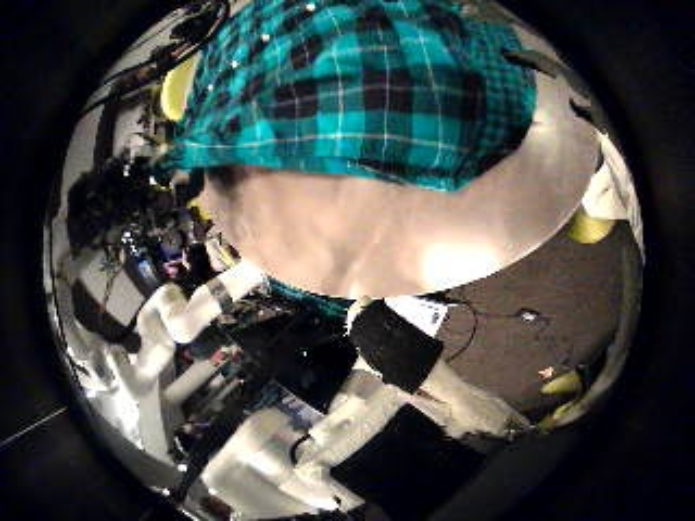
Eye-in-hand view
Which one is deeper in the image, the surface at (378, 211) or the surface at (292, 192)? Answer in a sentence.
Of the pair the surface at (292, 192) and the surface at (378, 211), the one farther out is the surface at (292, 192).
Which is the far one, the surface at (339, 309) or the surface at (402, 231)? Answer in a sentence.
Of the pair the surface at (339, 309) and the surface at (402, 231), the one farther out is the surface at (339, 309).
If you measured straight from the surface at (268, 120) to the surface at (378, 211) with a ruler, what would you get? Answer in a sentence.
The surface at (378, 211) lies at a distance from the surface at (268, 120) of about 165 mm.
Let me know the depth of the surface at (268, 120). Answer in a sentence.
Along the camera's viewing axis, the surface at (268, 120) is 142 mm out.
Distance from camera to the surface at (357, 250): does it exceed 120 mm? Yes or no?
Yes.
